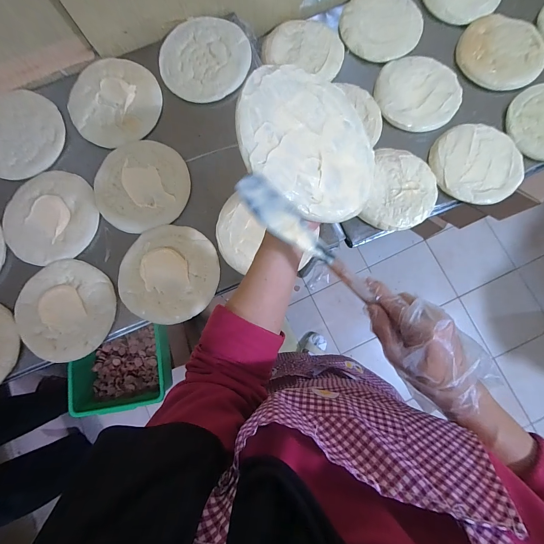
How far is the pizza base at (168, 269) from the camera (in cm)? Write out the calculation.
Edge pixels: (117, 276), (220, 276)
Actual size ≈ 20.7 cm
Size in pixels = 220 - 117 = 103 px
Focal length ≈ 290 px
Depth = focal length * actual size / size in pixels = 290 * 20.7 / 103 = 58.3 cm
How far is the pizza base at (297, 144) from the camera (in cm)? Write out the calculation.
Edge pixels: (309, 73), (309, 220)
Actual size ≈ 17.9 cm
Size in pixels = 220 - 73 = 147 px
Depth = focal length * actual size / size in pixels = 290 * 17.9 / 147 = 35.3 cm
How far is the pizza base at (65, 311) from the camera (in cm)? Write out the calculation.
Edge pixels: (65, 259), (65, 363)
Actual size ≈ 20.7 cm
Size in pixels = 363 - 259 = 104 px
Depth = focal length * actual size / size in pixels = 290 * 20.7 / 104 = 57.7 cm
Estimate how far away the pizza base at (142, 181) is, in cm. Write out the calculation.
Edge pixels: (93, 186), (191, 186)
Actual size ≈ 20.8 cm
Size in pixels = 191 - 93 = 98 px
Depth = focal length * actual size / size in pixels = 290 * 20.8 / 98 = 61.6 cm
